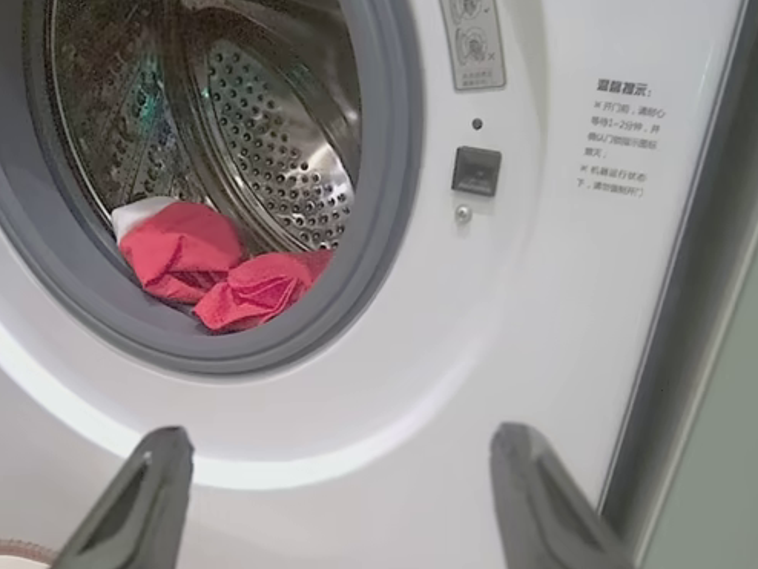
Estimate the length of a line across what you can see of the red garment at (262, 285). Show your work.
True size ~ 9.7 cm
Endpoints: (205, 325), (311, 252)
Size in pixels = sqrt((311 - 205)**2 + (325 - 252)**2) = 129 px
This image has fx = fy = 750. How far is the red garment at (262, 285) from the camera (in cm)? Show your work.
Distance from the camera = focal length * true size / size in pixels = 750 * 9.7 / 129 = 56.4 cm
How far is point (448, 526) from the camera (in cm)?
47.7
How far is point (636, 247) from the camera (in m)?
0.352
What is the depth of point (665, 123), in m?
0.324
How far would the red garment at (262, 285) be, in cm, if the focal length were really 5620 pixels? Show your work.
Distance from the camera = focal length * true size / size in pixels = 5620 * 9.7 / 129 = 422.6 cm
